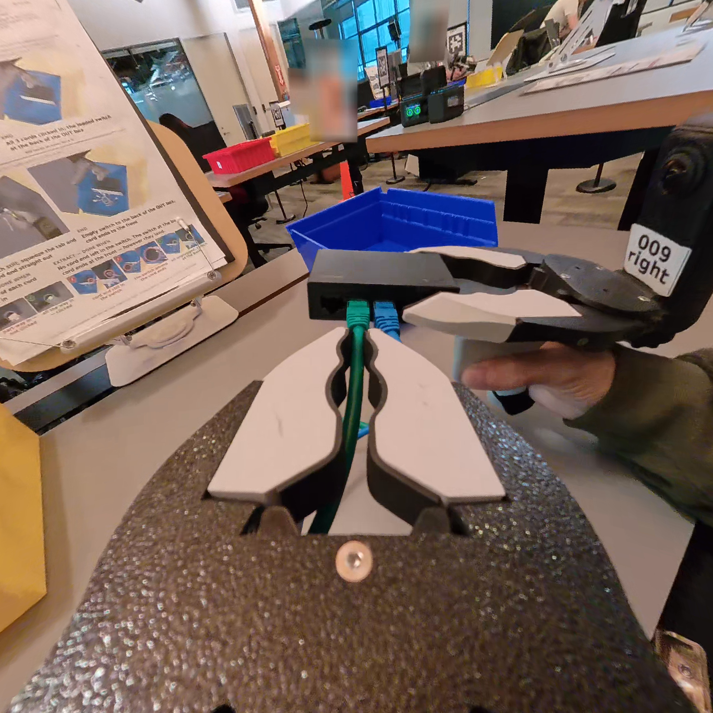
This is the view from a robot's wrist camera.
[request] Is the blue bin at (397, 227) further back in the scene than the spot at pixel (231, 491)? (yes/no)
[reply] Yes
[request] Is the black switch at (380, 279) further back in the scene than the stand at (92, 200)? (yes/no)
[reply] No
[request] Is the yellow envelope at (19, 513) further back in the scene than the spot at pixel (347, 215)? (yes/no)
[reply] No
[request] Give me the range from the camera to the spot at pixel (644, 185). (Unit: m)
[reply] 1.121 meters
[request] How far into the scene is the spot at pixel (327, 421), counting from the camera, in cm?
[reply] 8.0 centimeters
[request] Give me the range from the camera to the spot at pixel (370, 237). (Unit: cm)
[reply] 63.3 centimeters
